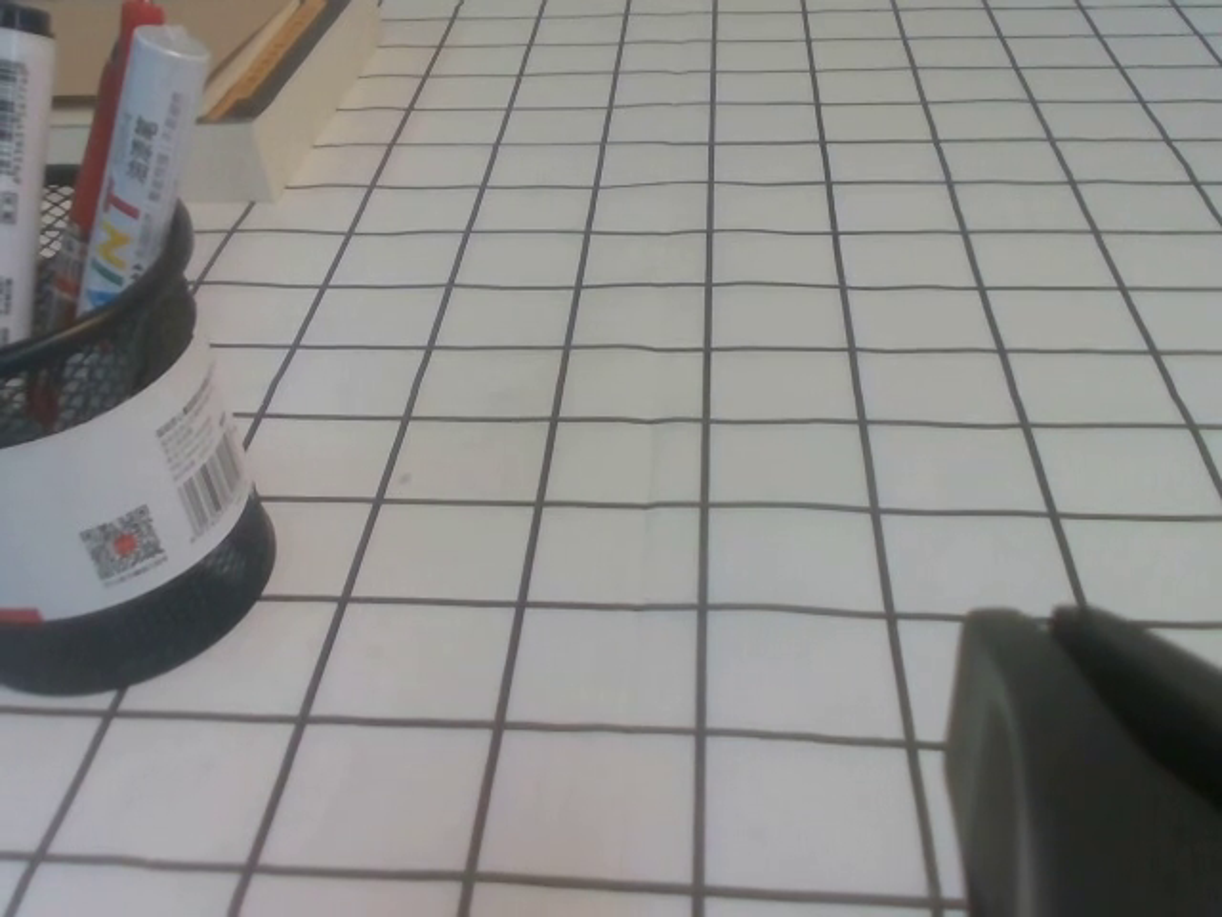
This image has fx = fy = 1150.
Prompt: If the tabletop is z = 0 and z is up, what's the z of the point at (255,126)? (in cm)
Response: About 3.3 cm

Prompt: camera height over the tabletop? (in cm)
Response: About 22.4 cm

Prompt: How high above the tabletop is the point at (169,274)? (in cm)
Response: About 9.7 cm

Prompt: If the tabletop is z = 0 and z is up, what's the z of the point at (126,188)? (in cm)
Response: About 11.4 cm

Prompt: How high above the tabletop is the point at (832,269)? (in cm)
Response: About 0.0 cm

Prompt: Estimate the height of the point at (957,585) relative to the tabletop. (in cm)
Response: About 0.0 cm

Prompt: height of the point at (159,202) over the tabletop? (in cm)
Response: About 11.0 cm

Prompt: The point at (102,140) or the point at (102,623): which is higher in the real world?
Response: The point at (102,140)

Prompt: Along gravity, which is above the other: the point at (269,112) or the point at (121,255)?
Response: The point at (121,255)

